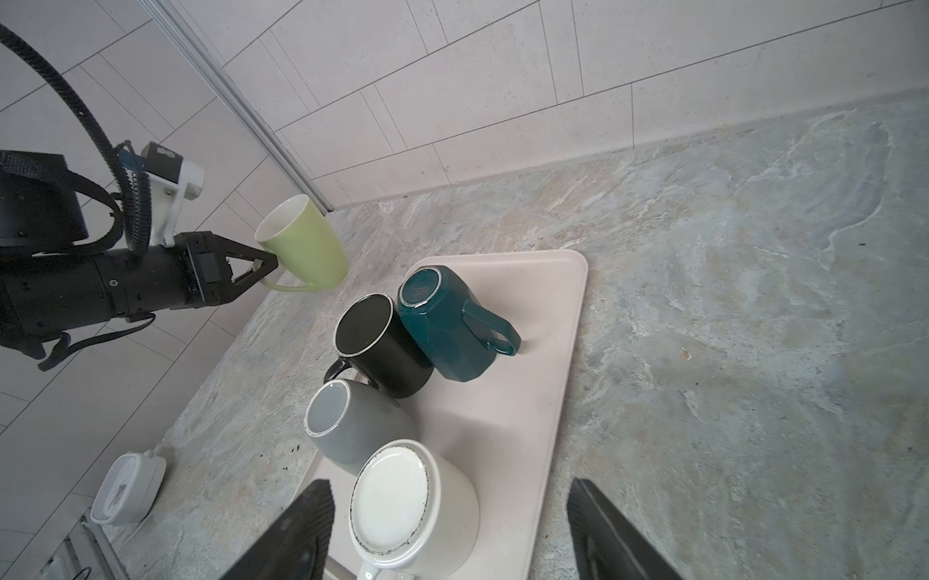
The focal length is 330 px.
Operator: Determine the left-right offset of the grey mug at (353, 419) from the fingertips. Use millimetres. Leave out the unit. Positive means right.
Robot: -89
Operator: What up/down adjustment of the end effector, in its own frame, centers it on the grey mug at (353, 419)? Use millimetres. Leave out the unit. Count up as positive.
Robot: -128
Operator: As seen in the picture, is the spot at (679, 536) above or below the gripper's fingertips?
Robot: below
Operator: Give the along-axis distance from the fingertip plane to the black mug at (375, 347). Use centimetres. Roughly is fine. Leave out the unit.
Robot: 22
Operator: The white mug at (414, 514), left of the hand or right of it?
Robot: left
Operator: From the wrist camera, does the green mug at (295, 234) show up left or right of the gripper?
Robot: left
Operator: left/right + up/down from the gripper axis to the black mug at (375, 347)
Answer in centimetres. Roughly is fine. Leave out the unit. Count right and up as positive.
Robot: -8, -10
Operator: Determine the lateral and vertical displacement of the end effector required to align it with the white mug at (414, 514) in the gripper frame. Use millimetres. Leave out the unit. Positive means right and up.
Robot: -27, -140
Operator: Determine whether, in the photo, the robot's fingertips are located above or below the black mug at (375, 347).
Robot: below
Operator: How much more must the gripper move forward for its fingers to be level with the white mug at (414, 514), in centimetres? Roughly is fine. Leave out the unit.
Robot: 8
